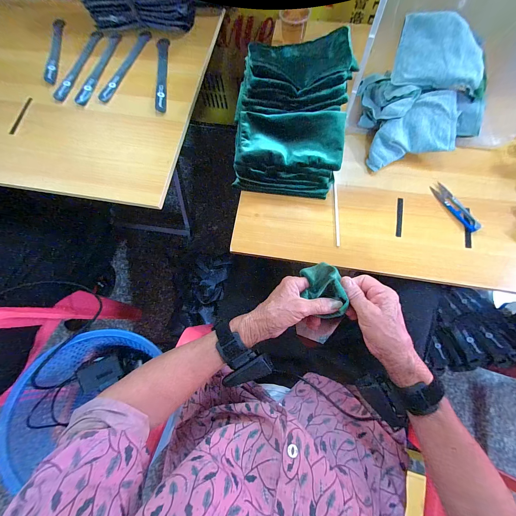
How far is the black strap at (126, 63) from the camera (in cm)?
51.2
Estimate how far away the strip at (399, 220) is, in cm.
43.4
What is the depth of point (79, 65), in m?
0.511
